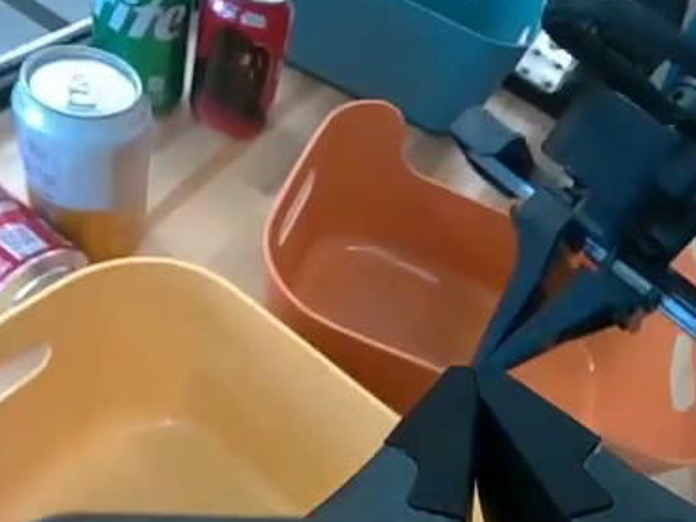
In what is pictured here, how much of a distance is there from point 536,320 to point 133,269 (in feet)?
0.596

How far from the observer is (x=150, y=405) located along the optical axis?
0.349 m

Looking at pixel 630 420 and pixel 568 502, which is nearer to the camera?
pixel 568 502

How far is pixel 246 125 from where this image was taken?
0.512 m

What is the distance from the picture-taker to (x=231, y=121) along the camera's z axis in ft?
1.659

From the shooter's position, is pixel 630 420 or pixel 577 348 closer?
pixel 630 420

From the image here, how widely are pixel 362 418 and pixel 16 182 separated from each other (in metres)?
0.306

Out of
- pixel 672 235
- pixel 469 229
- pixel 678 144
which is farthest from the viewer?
pixel 469 229

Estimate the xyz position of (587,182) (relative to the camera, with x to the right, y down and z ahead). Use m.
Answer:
(0.100, -0.033, 0.248)

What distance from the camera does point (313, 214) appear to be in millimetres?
429

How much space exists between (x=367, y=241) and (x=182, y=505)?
0.232 metres

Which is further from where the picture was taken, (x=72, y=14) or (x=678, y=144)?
(x=72, y=14)

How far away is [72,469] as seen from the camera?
12.89 inches

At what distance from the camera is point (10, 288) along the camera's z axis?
32.6cm

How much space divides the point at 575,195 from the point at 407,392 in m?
0.125

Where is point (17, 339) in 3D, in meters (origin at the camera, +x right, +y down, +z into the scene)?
(-0.134, 0.033, 0.267)

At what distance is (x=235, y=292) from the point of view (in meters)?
0.280

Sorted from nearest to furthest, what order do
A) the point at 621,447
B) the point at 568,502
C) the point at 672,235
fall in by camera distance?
the point at 568,502, the point at 672,235, the point at 621,447

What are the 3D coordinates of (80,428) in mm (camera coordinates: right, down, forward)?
(-136, 86, 329)

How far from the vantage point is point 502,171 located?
300mm

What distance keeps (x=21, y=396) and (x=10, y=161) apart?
0.735 feet

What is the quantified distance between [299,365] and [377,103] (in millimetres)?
198

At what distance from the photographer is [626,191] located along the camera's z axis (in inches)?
9.47
